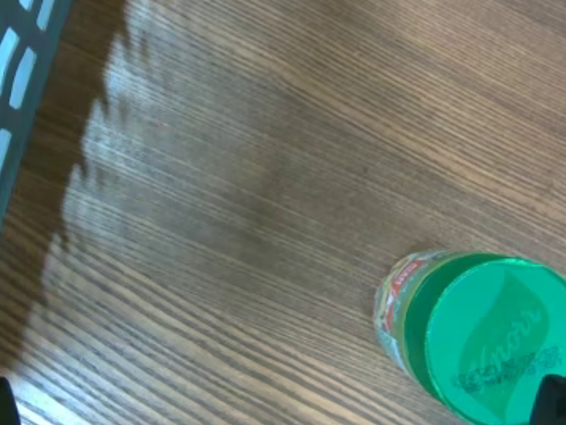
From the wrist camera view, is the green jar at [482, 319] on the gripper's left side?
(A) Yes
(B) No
(B) No
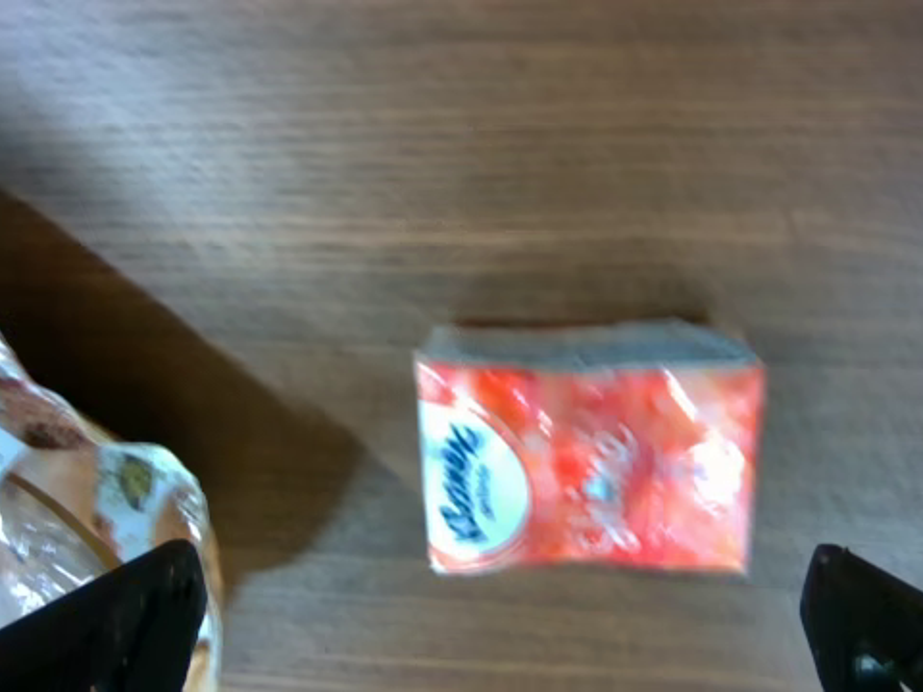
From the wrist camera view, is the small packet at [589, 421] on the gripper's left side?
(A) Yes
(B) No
(B) No
